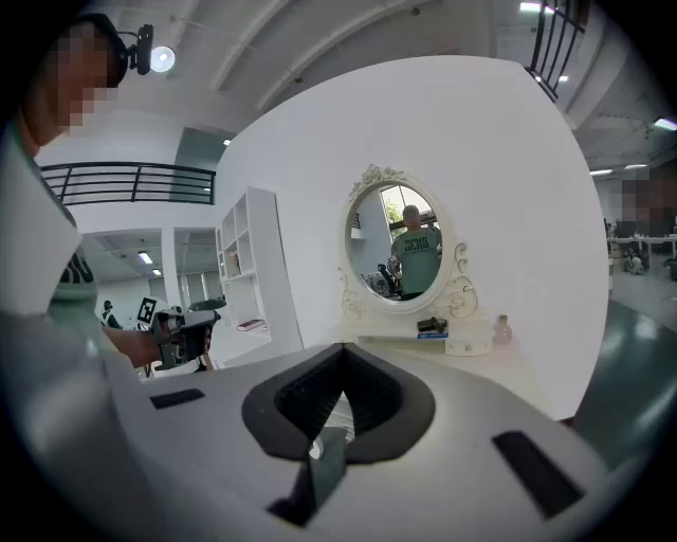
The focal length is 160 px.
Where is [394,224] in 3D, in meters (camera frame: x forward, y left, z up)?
(0.729, -0.250, 0.201)

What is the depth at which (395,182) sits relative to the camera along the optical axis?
66.1 cm

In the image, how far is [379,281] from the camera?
796mm

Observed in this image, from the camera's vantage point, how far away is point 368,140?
72.1 centimetres

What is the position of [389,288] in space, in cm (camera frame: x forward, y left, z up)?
(76.8, -23.8, -10.7)

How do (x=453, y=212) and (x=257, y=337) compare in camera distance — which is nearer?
(x=453, y=212)

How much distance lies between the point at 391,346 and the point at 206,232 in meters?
3.710

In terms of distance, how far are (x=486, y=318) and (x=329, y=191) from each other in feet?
3.357

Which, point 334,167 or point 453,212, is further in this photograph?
point 334,167

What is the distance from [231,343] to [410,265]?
1.383m

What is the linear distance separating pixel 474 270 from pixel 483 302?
0.440 ft

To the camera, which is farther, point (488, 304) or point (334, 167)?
point (334, 167)

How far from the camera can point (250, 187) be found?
1.082 meters

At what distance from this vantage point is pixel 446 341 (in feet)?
1.641

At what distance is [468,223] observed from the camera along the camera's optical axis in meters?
0.512

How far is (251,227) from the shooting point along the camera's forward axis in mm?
1057

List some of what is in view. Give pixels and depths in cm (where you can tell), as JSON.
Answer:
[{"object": "bottle", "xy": [501, 330]}, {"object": "compact", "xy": [432, 324], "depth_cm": 56.4}]

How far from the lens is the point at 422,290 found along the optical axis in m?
0.672
